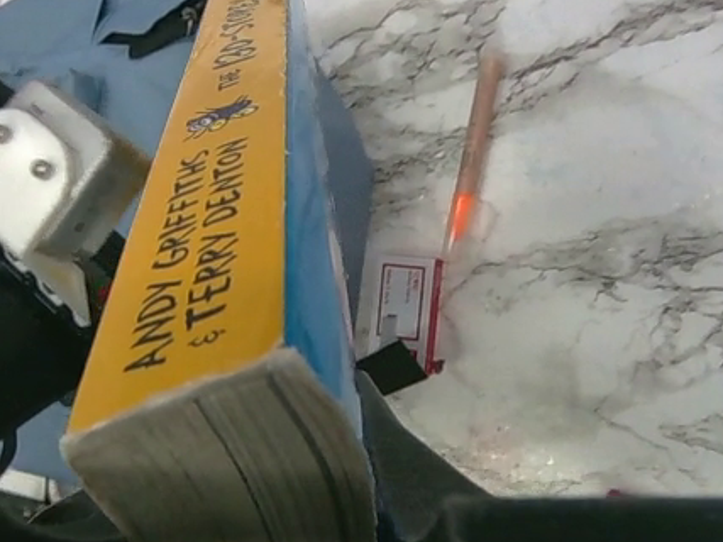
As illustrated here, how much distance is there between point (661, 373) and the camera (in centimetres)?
33.7

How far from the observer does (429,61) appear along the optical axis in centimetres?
39.7

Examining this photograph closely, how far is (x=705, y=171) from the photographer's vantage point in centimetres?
33.0

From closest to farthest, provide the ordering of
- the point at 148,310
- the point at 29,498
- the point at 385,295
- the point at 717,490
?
the point at 148,310 → the point at 717,490 → the point at 385,295 → the point at 29,498

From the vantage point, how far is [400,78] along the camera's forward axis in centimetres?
40.4

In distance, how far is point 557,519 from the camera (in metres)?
0.033

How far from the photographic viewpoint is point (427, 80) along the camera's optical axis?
0.397 metres

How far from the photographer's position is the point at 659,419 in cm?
33.7

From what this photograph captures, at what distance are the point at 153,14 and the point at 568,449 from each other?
0.354 meters

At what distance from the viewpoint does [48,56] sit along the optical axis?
44.8 cm

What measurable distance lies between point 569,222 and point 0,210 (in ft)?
0.907

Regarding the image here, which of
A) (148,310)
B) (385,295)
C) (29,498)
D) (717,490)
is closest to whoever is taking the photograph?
(148,310)

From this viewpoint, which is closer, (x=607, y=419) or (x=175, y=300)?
(x=175, y=300)

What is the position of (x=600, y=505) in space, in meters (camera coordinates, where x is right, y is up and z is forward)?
(0.012, -0.012, 0.034)

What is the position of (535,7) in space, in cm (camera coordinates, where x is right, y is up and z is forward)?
(9.4, 14.2, 36.9)

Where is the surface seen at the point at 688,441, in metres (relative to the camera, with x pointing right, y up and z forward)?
(0.161, -0.084, 0.331)

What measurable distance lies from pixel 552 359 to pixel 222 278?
319mm

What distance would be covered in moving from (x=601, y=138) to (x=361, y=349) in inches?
7.11

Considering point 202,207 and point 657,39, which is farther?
point 657,39

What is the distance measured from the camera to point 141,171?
20.2 cm

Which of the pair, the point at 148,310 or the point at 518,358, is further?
the point at 518,358

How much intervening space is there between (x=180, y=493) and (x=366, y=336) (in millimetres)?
352

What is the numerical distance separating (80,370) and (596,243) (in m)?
0.258
